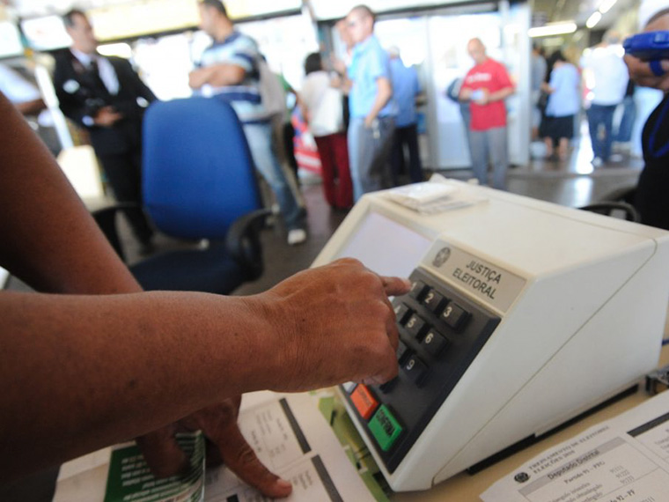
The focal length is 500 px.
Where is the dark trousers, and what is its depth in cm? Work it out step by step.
Pixel: (128, 188)
Endpoints: (117, 154), (145, 243)
Span in pixels = √((145 - 117)² + (243 - 154)²) = 93 px
Actual span ≈ 70.5 cm
Distance from the camera = focal length × actual span / span in pixels = 500 × 70.5 / 93 = 379.0 cm
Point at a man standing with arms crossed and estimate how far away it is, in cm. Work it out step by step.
Pixel: (369, 106)
Endpoints: (363, 5), (372, 190)
Span in pixels = √((372 - 363)² + (190 - 5)²) = 185 px
Actual span ≈ 136.2 cm
Distance from the camera = focal length × actual span / span in pixels = 500 × 136.2 / 185 = 368.1 cm
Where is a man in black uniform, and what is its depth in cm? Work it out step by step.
Pixel: (106, 112)
Endpoints: (70, 11), (151, 247)
Span in pixels = √((151 - 70)² + (247 - 11)²) = 250 px
Actual span ≈ 175.2 cm
Distance from the camera = focal length × actual span / span in pixels = 500 × 175.2 / 250 = 350.4 cm
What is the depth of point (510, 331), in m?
0.896
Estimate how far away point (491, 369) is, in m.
0.901
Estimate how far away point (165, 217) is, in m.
2.314
